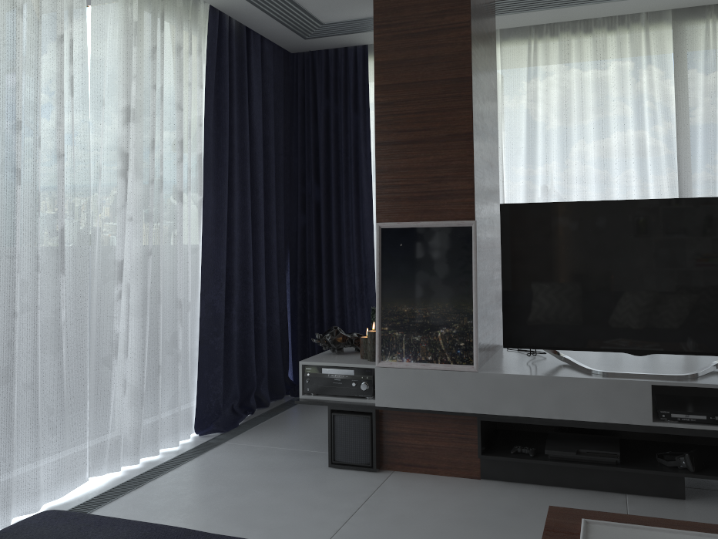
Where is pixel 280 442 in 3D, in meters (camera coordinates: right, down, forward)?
(-0.44, 0.96, 3.91)

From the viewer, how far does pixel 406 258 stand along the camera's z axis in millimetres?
3324

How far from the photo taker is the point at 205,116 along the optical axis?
13.2ft

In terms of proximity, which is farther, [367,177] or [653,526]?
[367,177]

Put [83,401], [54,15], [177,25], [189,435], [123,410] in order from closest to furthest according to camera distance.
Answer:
[54,15], [83,401], [123,410], [177,25], [189,435]

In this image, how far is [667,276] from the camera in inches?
121

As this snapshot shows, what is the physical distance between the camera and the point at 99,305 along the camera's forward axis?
3.30 meters

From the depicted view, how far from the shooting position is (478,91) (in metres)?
3.33

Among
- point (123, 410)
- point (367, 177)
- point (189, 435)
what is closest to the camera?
point (123, 410)

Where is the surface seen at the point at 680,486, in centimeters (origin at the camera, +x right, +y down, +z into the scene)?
(137, 92, 296)

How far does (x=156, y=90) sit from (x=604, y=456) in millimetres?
2865

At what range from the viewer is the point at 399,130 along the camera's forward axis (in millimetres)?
3324

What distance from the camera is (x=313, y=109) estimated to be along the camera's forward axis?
4993mm

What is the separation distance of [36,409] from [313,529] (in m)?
1.25

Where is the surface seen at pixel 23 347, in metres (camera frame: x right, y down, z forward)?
(-1.39, 0.32, 2.88)

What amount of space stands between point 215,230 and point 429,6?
1.85 metres

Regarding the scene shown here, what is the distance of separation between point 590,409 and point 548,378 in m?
0.22

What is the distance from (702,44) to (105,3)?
3541mm

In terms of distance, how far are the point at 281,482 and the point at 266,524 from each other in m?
0.48

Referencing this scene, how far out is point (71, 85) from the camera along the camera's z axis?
3.01 m

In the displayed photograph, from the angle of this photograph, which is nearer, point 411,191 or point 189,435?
point 411,191

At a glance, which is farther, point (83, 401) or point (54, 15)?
point (83, 401)

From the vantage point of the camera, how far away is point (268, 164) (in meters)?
4.76
